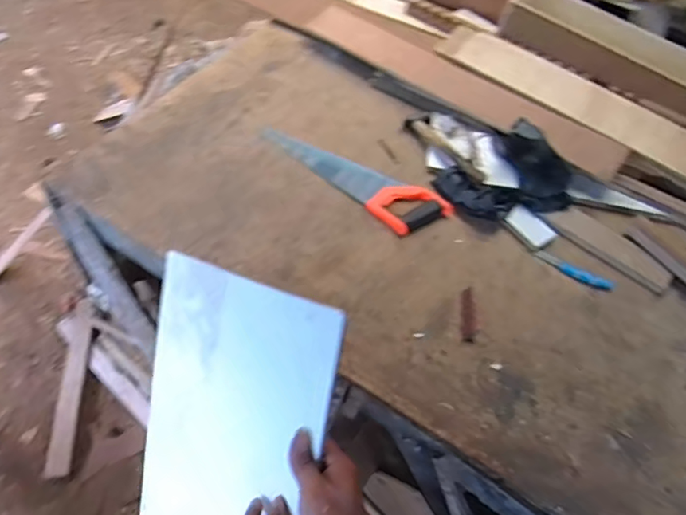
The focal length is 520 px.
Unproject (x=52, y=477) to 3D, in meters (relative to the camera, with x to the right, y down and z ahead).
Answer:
(-0.833, 0.630, 1.450)

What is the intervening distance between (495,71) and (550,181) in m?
0.295

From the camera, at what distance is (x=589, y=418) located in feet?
2.797

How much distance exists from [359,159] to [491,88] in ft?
1.161

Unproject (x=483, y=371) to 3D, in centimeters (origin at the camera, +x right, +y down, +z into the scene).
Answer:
(22.8, 18.6, 87.3)

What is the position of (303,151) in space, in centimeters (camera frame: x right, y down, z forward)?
(-8.4, -22.1, 108.6)

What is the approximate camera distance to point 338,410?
936 millimetres

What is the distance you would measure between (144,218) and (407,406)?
56.5 centimetres

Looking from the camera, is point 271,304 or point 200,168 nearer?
point 271,304

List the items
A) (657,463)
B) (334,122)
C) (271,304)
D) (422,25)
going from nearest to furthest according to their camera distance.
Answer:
1. (271,304)
2. (657,463)
3. (334,122)
4. (422,25)

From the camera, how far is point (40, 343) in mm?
1736

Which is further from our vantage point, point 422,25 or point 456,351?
point 422,25

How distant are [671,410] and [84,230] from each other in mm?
1099

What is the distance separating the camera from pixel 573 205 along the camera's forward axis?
3.599ft

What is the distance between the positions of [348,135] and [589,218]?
0.526 m

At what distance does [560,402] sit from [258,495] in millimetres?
528

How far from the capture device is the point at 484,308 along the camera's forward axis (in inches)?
36.76

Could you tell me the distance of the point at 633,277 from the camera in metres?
1.017

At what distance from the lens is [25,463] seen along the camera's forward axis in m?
1.455

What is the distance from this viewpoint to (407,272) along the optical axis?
968mm

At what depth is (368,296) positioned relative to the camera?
36.52 inches

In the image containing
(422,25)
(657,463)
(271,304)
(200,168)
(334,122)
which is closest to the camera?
(271,304)

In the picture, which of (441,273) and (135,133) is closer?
(441,273)
